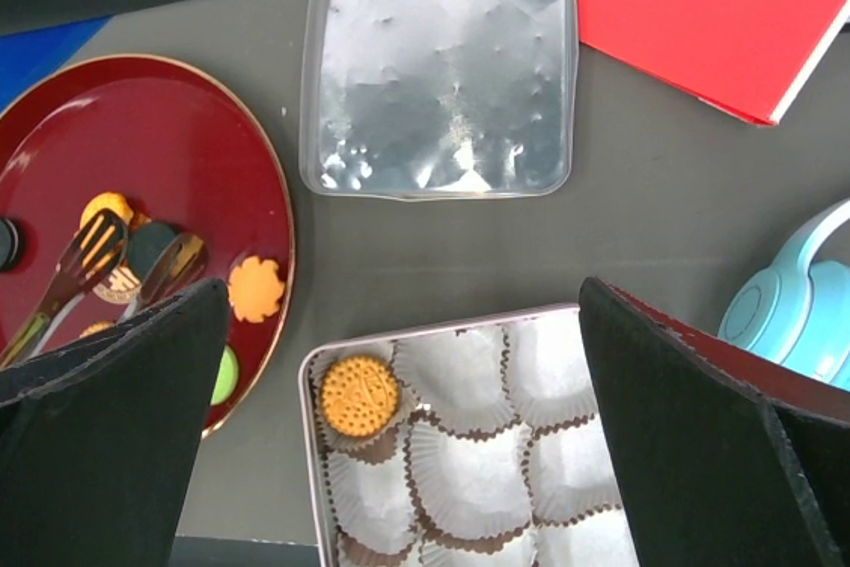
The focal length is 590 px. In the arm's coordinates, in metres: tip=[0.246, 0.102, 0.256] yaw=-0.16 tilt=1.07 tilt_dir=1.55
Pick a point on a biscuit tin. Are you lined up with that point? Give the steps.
Biscuit tin: pixel (550, 370)
Spot straight below the gripper: (497, 309)
Error right in the image ~ 0.032 m
Error up in the image ~ -0.037 m
Image right, in the arm's axes = (cos(yaw), sin(yaw)) = (cos(-0.16), sin(-0.16)) = (0.987, -0.159)
Image up, in the arm's axes = (-sin(yaw), cos(yaw)) = (0.159, 0.987)
Move = error right * image right + error up * image up = 0.032 * (0.987, -0.159) + (-0.037) * (0.159, 0.987) = (0.026, -0.042) m
New position = tip + move = (0.246, 0.102) + (0.026, -0.042) = (0.272, 0.060) m
Length of the move = sqrt(0.026**2 + (-0.042)**2) = 0.049 m
Lined up (within 0.02 m)? 0.049 >= 0.02, so no
